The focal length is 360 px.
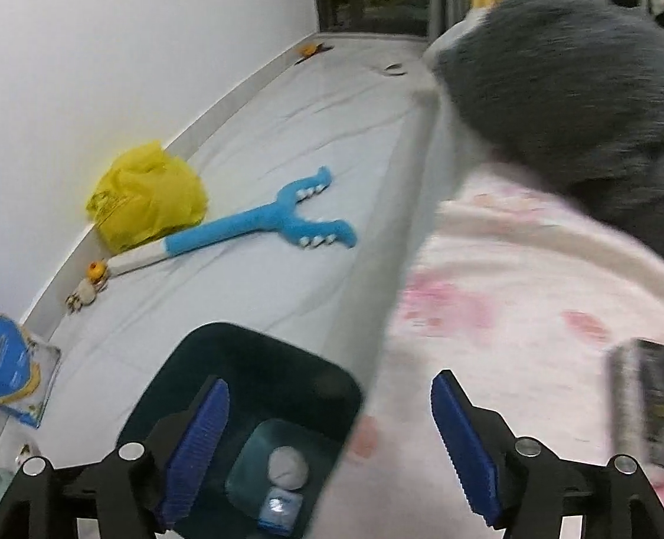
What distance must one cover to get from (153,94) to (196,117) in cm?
24.0

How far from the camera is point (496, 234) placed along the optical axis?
8.22 inches

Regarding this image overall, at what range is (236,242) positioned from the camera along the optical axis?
0.87 m

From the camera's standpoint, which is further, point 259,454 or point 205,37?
point 205,37

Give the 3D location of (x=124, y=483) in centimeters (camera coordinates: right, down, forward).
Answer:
(-4.2, 4.3, 5.5)

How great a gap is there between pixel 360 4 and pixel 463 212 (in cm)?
223.6

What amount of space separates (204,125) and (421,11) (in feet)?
5.15

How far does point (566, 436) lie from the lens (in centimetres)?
12.6

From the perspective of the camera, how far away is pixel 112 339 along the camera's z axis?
0.72 metres

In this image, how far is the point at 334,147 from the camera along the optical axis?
1.10m

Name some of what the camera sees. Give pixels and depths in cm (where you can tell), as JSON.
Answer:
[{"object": "crumpled grey wad", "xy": [287, 466], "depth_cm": 48.1}, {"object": "grey fleece blanket", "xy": [625, 120]}, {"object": "small blue-white packet", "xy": [280, 510], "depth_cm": 45.6}, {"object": "pink sheet", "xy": [507, 309], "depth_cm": 17.8}, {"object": "dark flat wrapper", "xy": [655, 409]}]

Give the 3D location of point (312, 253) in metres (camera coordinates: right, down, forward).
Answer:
(-0.044, -0.037, 0.823)

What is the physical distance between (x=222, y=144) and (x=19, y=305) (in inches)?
33.89

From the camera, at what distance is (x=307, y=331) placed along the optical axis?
69.4 cm

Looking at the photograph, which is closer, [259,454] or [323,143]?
[259,454]

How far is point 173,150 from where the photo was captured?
3.592ft

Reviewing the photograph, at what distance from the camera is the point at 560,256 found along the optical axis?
19.3 centimetres

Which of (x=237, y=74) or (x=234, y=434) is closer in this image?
(x=234, y=434)
